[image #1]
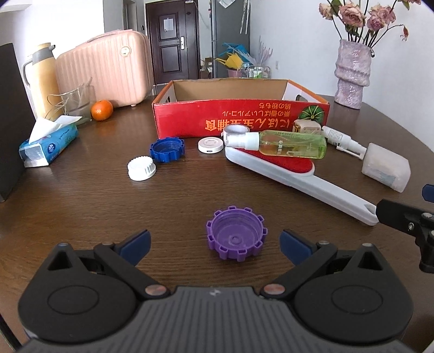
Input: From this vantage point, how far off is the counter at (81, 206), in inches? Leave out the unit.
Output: 9.1
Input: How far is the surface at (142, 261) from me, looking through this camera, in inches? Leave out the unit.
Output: 6.8
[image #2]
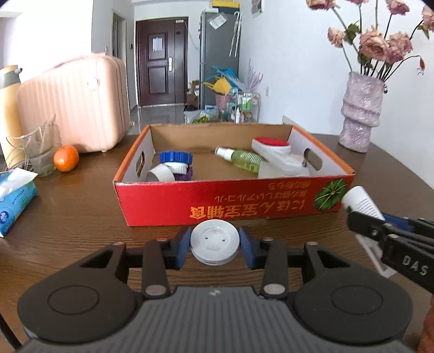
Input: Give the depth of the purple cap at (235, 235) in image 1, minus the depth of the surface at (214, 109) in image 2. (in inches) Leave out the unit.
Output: -98.2
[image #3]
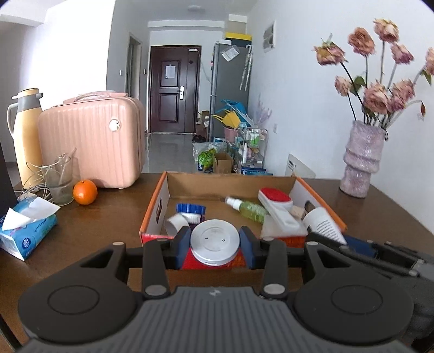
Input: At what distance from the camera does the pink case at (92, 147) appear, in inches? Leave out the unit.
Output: 17.1
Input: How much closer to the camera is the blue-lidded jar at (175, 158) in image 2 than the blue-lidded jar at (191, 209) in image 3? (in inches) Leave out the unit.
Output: 1.8
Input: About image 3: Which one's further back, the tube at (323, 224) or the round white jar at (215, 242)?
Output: tube
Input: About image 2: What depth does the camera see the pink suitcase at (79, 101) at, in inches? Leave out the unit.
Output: 14.1
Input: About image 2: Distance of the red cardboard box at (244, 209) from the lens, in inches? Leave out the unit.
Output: 10.1
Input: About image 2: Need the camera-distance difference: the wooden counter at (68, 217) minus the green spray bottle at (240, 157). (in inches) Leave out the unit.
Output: -4.9
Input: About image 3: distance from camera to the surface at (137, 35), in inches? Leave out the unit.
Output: 113.8
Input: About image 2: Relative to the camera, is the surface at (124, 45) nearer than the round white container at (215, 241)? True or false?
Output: False
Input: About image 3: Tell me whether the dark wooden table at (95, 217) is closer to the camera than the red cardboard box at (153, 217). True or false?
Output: False
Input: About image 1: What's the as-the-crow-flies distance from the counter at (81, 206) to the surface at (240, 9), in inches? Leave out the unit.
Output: 127.5
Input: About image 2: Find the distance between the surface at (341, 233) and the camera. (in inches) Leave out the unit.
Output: 9.6
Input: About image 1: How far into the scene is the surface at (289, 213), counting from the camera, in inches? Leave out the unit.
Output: 8.5
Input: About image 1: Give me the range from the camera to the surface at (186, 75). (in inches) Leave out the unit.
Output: 170.2
